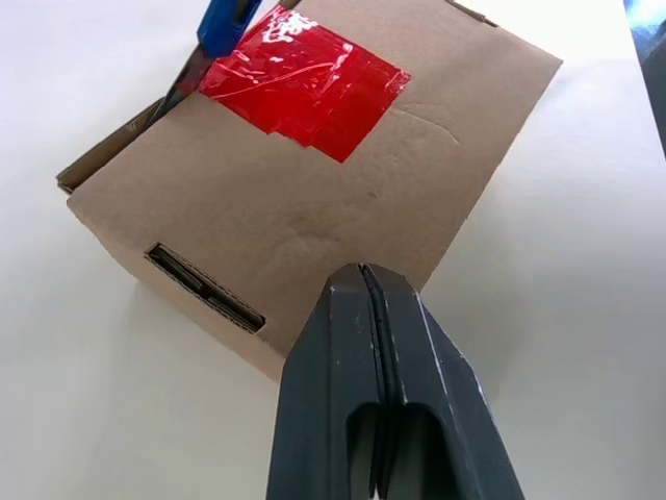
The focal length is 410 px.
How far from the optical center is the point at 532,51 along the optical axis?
14.9 cm

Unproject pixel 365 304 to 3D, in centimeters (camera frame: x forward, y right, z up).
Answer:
(7.0, 0.6, -0.9)

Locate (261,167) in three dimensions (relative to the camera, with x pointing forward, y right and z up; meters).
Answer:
(0.116, -0.020, 0.024)

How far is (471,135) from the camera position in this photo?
129mm

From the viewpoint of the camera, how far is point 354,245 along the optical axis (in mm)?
108

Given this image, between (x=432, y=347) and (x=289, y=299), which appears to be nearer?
(x=432, y=347)

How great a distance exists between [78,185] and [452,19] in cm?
13.9

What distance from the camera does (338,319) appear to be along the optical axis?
0.218ft

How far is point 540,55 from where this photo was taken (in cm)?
14.9

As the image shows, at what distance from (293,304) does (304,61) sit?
0.277 ft

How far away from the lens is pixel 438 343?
65 millimetres

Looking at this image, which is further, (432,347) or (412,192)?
(412,192)

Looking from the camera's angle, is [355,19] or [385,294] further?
[355,19]

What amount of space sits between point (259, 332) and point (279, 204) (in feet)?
0.116

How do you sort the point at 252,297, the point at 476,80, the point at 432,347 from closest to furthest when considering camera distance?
1. the point at 432,347
2. the point at 252,297
3. the point at 476,80

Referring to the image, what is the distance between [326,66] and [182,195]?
6.6 cm

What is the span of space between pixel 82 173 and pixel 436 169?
100mm

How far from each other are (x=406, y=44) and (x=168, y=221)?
102 mm

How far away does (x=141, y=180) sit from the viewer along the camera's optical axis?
4.28 inches

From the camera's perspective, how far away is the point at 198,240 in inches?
4.06

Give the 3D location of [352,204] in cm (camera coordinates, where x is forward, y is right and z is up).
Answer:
(11.3, 0.5, 1.3)

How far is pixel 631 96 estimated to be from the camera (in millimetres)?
252

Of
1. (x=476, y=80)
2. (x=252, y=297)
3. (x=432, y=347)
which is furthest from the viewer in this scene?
(x=476, y=80)
